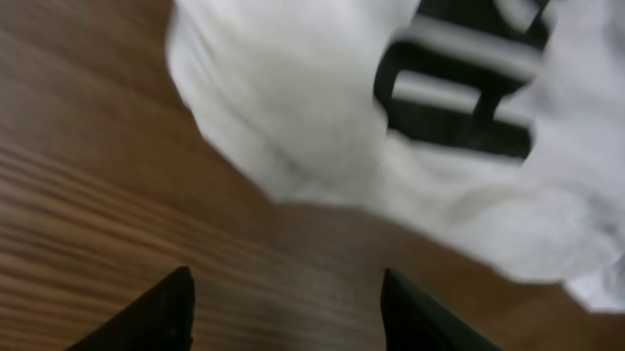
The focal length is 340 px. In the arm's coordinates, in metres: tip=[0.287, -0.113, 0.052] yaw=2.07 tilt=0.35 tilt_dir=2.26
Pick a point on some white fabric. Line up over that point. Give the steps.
White fabric: pixel (280, 36)
Where the gripper would land: (239, 185)
Offset right in the picture ≈ 0.018 m
Offset up in the picture ≈ 0.063 m
Picture right, in the arm's axes = (cos(yaw), sin(yaw)) = (cos(2.07), sin(2.07)) = (-0.479, 0.878)
Picture up, in the arm's axes = (-sin(yaw), cos(yaw)) = (-0.878, -0.479)
Move = offset right × picture right + offset up × picture up = 0.018 × (-0.479, 0.878) + 0.063 × (-0.878, -0.479) = (-0.064, -0.014) m
Goal = tip + move = (0.287, -0.113) + (-0.064, -0.014) = (0.223, -0.127) m
Distance to move = √((-0.064)² + (-0.014)²) = 0.066 m
Lined up to begin with (within 0.02 m)? 0.066 ≥ 0.02, so no
